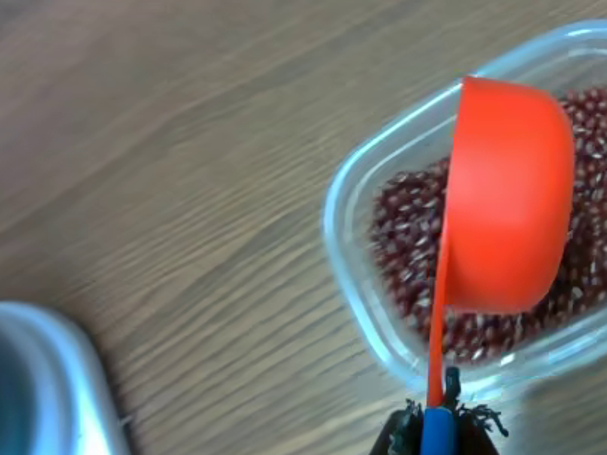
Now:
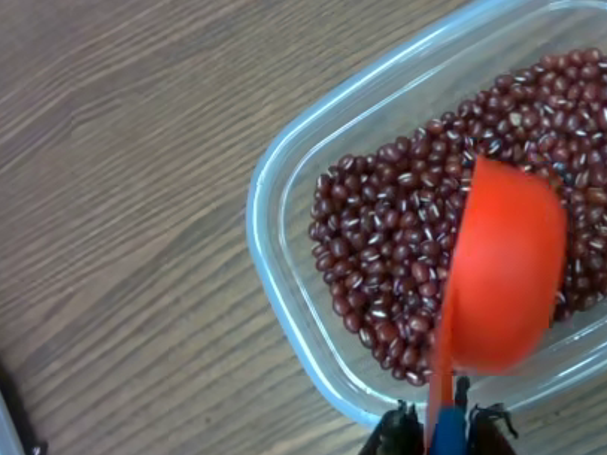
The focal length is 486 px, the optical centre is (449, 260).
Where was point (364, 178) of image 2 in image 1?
[414, 190]
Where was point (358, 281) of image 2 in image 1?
[408, 275]
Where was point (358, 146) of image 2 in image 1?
[410, 166]
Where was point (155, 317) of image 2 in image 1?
[228, 308]
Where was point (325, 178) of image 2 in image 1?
[383, 189]
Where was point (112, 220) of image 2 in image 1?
[195, 225]
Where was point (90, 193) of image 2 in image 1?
[178, 202]
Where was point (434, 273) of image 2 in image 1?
hidden
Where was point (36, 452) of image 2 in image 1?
[124, 420]
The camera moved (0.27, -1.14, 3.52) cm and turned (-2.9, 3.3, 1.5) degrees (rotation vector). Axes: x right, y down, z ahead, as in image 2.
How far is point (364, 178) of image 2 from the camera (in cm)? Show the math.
Match in image 1: (414, 190)
Lens distortion: small
With the camera's turn undone = (414, 190) rotated by (2.9, -3.3, -1.5) degrees = (383, 166)
Shift in x = 383 − 364 = 19 px
Pixels from centre = 383 − 449 = -66 px
Depth = (focal length × move right − pixels from centre × move ahead) / shift = (486 × 0.27 − (-66) × 3.52) / 19 = (131.22 − (-232.32)) / 19 = 363.54 / 19 = 19.1 cm
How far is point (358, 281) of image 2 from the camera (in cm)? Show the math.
Match in image 1: (408, 275)
Lens distortion: small
With the camera's turn undone = (408, 275) rotated by (2.9, -3.3, -1.5) degrees = (380, 252)
Shift in y = 252 − 281 = -29 px
Pixels from centre = 252 − 260 = -8 px
Depth = (focal length × move down − pixels from centre × move ahead) / shift = (486 × (-1.14) − (-8) × 3.52) / (-29) = (-554.04 − (-28.16)) / (-29) = -525.88 / (-29) = 18.1 cm
